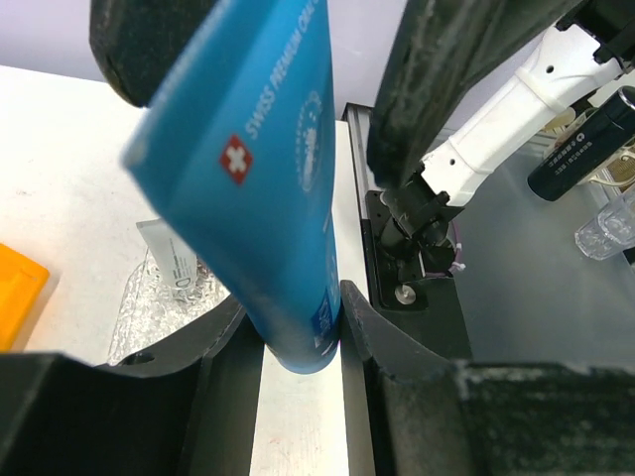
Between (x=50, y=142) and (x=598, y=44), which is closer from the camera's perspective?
(x=598, y=44)

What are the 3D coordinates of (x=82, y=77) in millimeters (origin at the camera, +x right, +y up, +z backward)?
(-386, 273, -640)

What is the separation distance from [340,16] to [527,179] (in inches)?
18.10

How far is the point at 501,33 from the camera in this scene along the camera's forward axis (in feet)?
0.226

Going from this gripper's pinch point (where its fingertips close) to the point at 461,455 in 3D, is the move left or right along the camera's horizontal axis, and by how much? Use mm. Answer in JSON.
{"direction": "right", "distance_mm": 16}

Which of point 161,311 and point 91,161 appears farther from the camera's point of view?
point 91,161

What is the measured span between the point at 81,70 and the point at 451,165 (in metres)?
0.600

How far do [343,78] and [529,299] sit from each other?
1.551ft

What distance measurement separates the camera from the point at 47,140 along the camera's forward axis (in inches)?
20.91

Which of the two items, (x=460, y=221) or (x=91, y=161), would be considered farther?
(x=460, y=221)

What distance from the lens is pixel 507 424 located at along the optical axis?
3.1cm

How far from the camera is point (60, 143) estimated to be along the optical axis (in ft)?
1.750

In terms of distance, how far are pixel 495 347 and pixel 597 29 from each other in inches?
15.06

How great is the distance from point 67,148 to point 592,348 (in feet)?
2.643

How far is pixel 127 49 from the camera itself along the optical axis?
0.061 m

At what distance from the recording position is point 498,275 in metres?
0.602

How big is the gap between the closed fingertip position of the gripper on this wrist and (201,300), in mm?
341

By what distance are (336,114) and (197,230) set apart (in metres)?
0.721

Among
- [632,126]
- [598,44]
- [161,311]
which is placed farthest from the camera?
[632,126]

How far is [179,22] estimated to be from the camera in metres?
0.066

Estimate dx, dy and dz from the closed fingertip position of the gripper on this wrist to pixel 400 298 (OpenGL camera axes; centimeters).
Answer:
(12.0, -5.9, -37.8)

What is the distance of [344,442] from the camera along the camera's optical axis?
0.030 m

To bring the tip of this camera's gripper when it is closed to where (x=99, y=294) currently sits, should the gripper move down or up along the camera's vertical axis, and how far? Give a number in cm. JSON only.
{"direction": "down", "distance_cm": 4.1}

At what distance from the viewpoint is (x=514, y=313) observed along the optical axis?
1.866 feet

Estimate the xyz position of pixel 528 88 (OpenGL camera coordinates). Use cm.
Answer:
(20.4, 14.7, -36.9)

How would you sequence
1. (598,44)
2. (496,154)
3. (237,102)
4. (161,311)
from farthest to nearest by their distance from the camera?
(161,311), (496,154), (598,44), (237,102)

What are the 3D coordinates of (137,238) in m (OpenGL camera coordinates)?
(-0.223, 0.005, -0.487)
